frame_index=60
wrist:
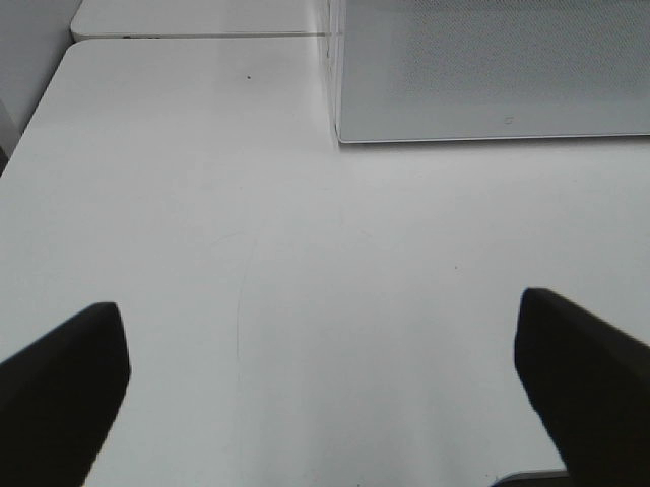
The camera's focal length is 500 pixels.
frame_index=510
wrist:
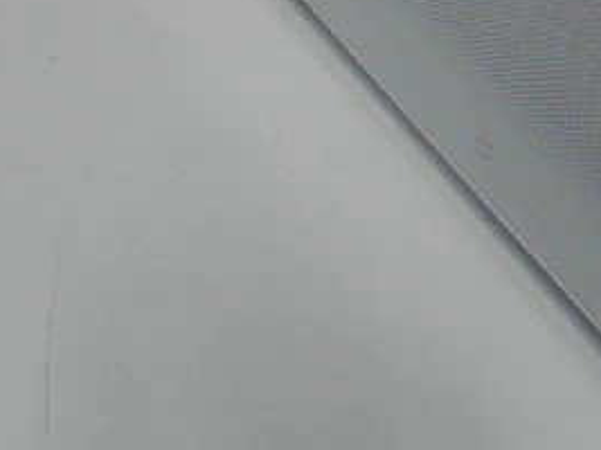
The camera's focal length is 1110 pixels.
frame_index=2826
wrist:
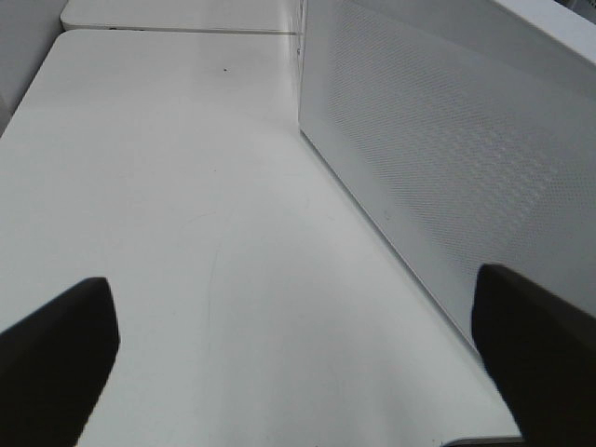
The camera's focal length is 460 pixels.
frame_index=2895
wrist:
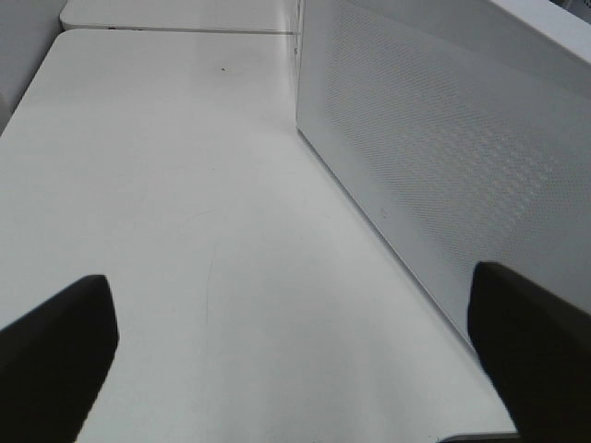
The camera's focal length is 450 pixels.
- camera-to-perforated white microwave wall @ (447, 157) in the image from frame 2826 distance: 12.8 in
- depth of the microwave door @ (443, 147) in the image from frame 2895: 12.7 in
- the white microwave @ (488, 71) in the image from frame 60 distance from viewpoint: 18.5 in
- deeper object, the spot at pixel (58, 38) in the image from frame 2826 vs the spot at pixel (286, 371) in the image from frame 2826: the spot at pixel (58, 38) in the image from frame 2826
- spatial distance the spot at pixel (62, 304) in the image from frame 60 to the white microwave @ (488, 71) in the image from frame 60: 16.7 in
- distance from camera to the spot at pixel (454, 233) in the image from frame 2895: 13.5 in
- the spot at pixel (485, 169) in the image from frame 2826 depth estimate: 11.7 in
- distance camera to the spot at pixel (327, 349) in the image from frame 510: 16.1 in
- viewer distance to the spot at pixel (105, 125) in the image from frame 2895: 21.1 in
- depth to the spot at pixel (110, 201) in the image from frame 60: 19.2 in
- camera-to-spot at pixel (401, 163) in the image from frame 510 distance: 18.2 in
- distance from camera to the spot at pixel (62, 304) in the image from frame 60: 16.2 in
